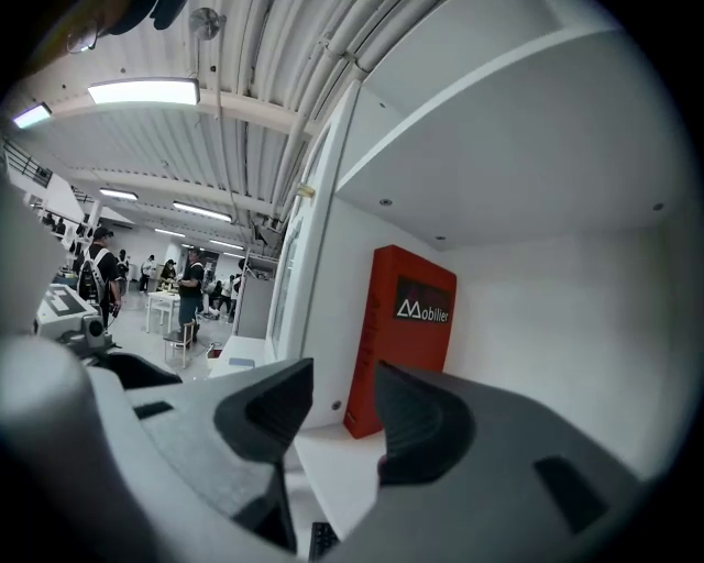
How much depth separates the spot at (281, 389) from the spot at (380, 147)? (Unit: centimetres) No need to be exact. The spot at (380, 147) sits 5 centimeters further back.
How much depth separates the spot at (476, 165) from the spot at (319, 337)? (Unit: centimetres) No need to be exact. The spot at (319, 337) sits 8 centimeters further back.
How much depth separates the spot at (383, 148) from the spot at (351, 176)? (Unit: centimetres) No need to be exact. The spot at (351, 176) sits 4 centimeters further back.
Estimate the distance from the camera to the spot at (409, 327). (Unit: centimetres) No need to be exact. I'd say 21 centimeters.
Please determine how far apart the spot at (409, 327) and the spot at (380, 147) are. (Unit: centimetres) No need to be exact. I'd say 20 centimeters.
Roughly how far is the spot at (476, 165) from the spot at (351, 176) in the actual scene? (Unit: centimetres) No need to be exact. Roughly 12 centimeters in a straight line.
